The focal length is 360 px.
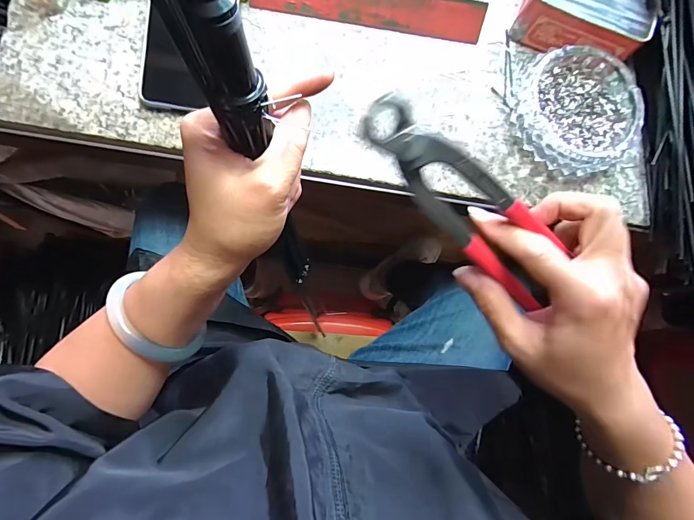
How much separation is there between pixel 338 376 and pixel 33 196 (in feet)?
2.17

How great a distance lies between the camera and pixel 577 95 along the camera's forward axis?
361 millimetres

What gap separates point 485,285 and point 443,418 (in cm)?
29.3

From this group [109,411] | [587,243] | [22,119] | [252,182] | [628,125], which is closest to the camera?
[252,182]

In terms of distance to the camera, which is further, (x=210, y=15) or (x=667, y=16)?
(x=667, y=16)

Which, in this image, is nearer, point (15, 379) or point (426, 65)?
point (15, 379)

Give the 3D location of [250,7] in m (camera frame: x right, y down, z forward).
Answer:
(-0.095, -0.248, 0.352)

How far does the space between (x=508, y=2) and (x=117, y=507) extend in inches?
20.79

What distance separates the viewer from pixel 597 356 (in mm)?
199

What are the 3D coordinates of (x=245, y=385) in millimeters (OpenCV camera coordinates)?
(-78, 96, 274)

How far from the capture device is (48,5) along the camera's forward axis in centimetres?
32.6

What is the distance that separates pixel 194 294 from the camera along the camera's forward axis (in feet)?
0.69

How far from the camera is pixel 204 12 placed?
123 mm

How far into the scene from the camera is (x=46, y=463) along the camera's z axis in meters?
0.21

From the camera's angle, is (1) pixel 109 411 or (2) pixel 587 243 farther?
(1) pixel 109 411

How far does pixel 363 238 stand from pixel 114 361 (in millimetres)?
802

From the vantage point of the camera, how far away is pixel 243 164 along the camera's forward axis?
0.19 metres

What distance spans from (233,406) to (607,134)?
421mm

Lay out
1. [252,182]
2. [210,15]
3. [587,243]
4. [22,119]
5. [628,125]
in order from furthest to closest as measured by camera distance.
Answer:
[628,125] → [22,119] → [587,243] → [252,182] → [210,15]

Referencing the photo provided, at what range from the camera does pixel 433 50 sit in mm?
367

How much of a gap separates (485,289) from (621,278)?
0.233 ft

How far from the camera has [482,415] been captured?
0.45 metres

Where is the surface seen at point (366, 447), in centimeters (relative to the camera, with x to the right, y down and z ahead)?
(1.6, 14.8, 28.4)
